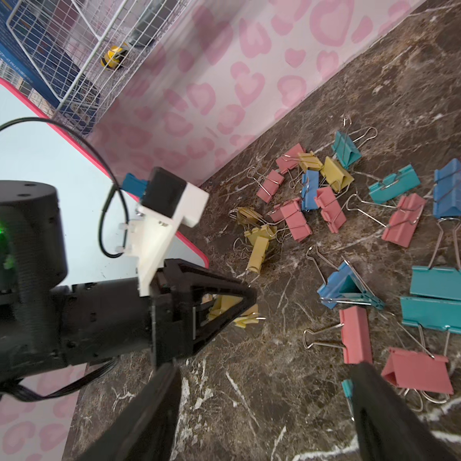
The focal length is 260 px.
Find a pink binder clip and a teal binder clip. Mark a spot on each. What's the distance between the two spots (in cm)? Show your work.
Pink binder clip: at (332, 213), depth ≈ 32.4 cm
Teal binder clip: at (452, 284), depth ≈ 22.5 cm
Difference across the image ≈ 10.1 cm
Depth difference = 32.4 - 22.5 = 9.9 cm
Straight-line distance = √(difference across the image² + depth difference²) = √(10.1² + 9.9²) = 14.1 cm
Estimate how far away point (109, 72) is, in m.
0.393
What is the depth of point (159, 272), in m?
0.211
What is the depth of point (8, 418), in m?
0.613
